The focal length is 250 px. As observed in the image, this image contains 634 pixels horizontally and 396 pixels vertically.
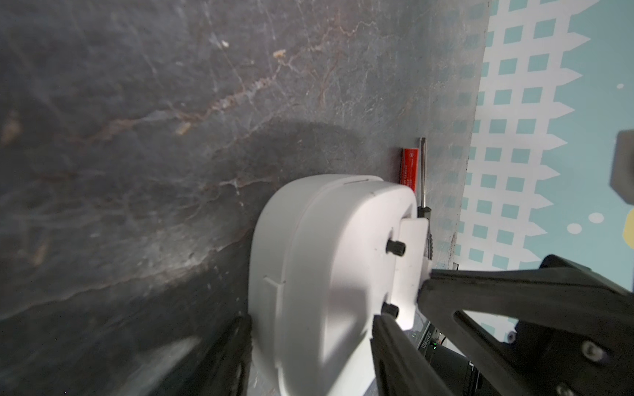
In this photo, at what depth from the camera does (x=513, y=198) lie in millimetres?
580

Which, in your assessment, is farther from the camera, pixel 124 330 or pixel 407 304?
pixel 407 304

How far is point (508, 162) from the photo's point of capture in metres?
0.576

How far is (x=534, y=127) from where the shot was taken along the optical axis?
1.774ft

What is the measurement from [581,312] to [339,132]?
12.9cm

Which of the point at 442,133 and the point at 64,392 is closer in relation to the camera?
the point at 64,392

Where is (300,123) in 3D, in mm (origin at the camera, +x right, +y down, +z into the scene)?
(-8, -31, 109)

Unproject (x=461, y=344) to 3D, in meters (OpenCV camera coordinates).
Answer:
(0.077, 0.073, 0.135)

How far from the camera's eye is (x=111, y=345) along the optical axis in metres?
0.064

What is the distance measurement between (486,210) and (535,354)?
1.886 ft

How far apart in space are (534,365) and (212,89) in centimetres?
18.7

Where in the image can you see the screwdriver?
(422, 169)

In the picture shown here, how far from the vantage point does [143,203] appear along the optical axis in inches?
2.56

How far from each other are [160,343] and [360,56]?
15.4 cm

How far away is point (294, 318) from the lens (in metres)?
0.084

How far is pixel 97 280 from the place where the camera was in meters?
0.060

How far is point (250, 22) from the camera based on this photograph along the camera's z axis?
8.2 centimetres

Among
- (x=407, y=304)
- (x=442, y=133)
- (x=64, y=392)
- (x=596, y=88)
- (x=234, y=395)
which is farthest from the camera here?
(x=596, y=88)
